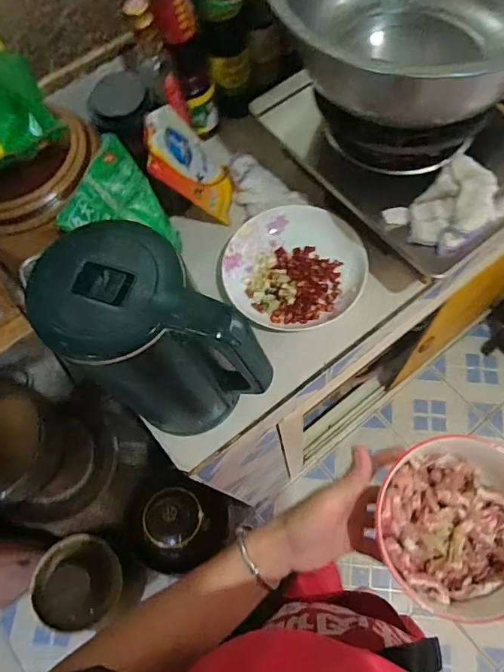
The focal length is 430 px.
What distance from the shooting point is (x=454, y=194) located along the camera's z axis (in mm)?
536

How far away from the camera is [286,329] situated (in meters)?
0.61

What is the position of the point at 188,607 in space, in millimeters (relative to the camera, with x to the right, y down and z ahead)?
(-52, 225, 335)

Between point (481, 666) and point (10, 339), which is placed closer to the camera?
point (10, 339)

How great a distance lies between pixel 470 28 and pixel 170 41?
0.39 metres

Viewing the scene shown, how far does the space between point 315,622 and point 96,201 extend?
52.2 centimetres

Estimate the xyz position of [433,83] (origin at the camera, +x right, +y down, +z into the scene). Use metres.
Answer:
(0.213, -0.284, 0.525)

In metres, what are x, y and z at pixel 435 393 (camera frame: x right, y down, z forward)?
(0.580, 0.186, 1.297)

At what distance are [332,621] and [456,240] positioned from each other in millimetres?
456

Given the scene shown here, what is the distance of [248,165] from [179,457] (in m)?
0.46

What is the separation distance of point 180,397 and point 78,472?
0.62 m

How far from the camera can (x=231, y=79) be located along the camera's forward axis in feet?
2.46

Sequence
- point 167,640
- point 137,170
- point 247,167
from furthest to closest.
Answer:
point 247,167 → point 137,170 → point 167,640

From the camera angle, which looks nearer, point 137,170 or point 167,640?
point 167,640

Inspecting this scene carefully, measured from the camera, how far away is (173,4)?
24.95 inches

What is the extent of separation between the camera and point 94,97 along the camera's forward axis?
0.64 metres

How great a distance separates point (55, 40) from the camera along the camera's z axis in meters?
0.65

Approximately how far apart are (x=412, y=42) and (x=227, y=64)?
275 mm

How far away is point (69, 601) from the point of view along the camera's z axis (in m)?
1.01

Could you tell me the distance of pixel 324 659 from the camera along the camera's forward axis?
22.2 centimetres

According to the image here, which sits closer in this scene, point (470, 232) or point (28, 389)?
point (470, 232)

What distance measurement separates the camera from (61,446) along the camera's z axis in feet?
3.11

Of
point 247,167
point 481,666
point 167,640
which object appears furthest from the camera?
point 481,666
